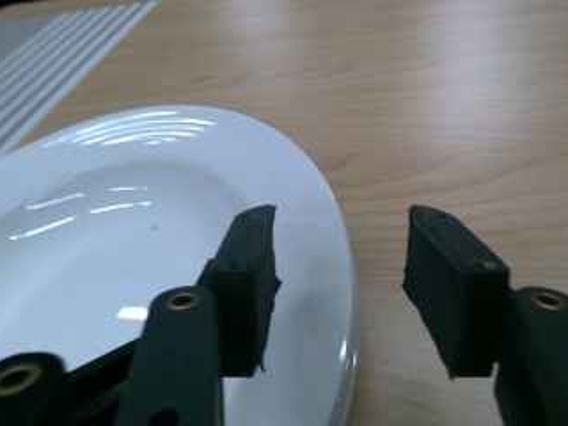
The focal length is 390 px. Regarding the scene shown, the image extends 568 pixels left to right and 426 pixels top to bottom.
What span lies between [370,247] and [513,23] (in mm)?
219

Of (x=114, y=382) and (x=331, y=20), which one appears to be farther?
(x=331, y=20)

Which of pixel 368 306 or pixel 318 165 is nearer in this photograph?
pixel 368 306

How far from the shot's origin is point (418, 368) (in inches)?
5.56

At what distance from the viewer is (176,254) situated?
171mm

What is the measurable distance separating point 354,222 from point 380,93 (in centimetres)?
10.9

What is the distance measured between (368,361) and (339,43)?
0.830ft

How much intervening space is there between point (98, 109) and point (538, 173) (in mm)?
325

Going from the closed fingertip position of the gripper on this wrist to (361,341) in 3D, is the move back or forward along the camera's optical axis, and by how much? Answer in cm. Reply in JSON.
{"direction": "forward", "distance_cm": 4.1}

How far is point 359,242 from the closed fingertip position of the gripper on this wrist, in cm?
7.5

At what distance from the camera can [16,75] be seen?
1.389 feet

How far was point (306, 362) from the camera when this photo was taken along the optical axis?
0.340ft

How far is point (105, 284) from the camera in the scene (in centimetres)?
17.4

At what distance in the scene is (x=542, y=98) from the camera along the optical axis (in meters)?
0.21

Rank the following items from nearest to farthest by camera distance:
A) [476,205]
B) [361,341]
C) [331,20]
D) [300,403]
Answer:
[300,403], [361,341], [476,205], [331,20]

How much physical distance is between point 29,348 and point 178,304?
134 millimetres

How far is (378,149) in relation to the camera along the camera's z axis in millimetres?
220

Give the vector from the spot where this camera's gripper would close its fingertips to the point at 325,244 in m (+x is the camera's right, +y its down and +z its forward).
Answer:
(-0.003, 0.004, 0.012)

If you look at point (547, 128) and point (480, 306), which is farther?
point (547, 128)

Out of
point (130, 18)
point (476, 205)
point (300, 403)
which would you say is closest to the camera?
point (300, 403)

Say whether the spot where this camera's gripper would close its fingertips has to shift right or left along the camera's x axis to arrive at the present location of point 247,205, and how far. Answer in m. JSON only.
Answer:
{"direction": "left", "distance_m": 0.030}

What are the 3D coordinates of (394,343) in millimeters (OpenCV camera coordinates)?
(44, 51, 149)

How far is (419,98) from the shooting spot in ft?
0.79

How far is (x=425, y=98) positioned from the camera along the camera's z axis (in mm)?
239

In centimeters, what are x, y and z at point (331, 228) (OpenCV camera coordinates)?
(1.6, 0.5, 12.6)

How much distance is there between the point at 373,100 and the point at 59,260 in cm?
20.1

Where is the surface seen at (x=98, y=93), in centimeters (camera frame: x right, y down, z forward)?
(-16.3, -10.6, 35.1)
